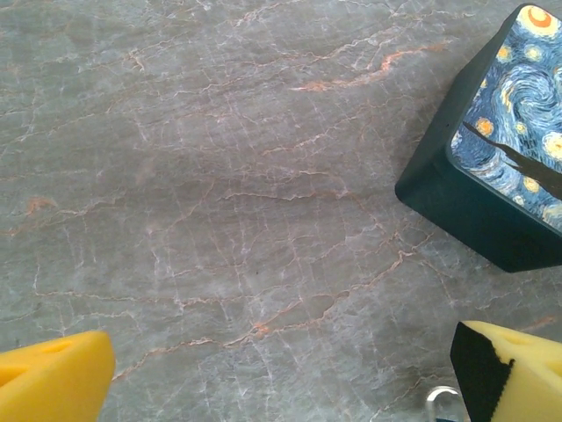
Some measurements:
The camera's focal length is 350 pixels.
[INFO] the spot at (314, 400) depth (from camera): 23.3 cm
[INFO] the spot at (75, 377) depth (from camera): 7.9 cm
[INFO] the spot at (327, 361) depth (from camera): 24.2 cm
